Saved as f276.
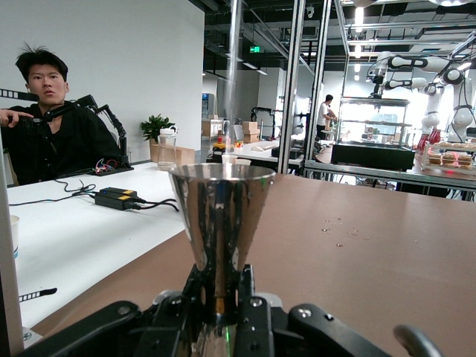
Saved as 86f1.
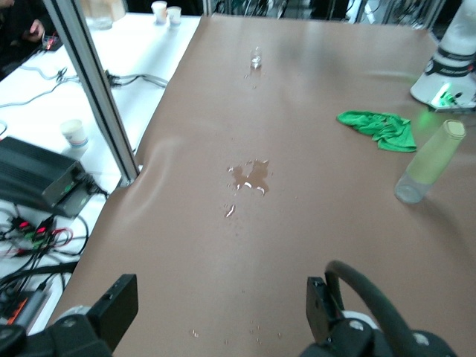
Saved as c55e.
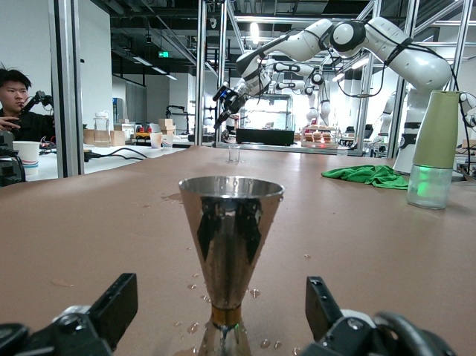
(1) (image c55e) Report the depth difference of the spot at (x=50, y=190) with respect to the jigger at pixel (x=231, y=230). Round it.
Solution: roughly 0.39 m
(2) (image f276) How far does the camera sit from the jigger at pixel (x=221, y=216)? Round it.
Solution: roughly 0.11 m
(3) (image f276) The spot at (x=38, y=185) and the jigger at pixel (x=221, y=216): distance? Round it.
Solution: roughly 1.12 m
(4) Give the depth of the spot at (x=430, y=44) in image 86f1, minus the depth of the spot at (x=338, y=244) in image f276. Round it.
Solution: 0.73 m
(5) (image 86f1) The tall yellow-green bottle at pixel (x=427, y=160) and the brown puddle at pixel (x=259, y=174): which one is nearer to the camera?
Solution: the tall yellow-green bottle
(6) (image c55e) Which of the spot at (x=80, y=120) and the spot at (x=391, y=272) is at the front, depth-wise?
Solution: the spot at (x=391, y=272)
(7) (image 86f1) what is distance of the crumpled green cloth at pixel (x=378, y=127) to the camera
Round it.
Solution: roughly 0.93 m
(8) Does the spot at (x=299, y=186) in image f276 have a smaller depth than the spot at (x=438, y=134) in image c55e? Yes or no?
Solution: no
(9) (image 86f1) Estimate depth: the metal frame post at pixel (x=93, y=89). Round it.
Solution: roughly 0.58 m
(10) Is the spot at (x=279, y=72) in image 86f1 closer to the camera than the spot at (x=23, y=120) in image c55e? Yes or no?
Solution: yes
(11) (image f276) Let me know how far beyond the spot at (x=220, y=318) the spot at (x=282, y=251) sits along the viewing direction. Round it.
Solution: roughly 0.47 m
